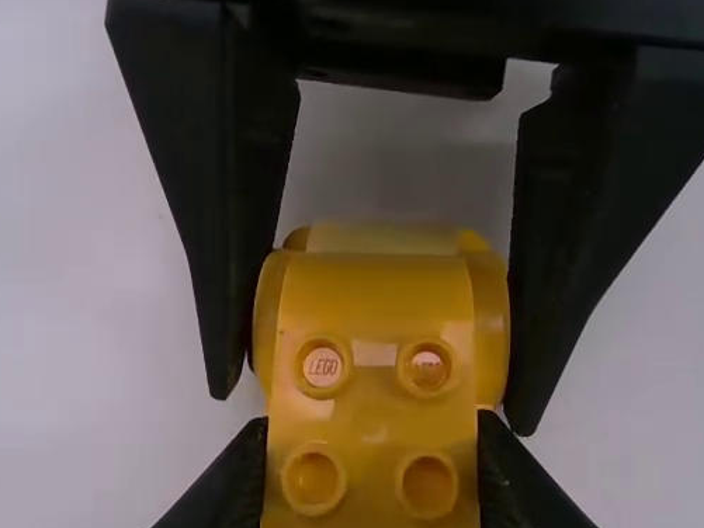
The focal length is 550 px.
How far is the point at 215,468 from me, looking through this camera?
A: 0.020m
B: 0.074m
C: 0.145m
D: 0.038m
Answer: B
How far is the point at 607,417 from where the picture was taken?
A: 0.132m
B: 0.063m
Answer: A
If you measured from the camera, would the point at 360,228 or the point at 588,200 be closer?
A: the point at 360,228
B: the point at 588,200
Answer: B
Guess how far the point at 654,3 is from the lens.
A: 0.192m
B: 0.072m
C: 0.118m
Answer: B
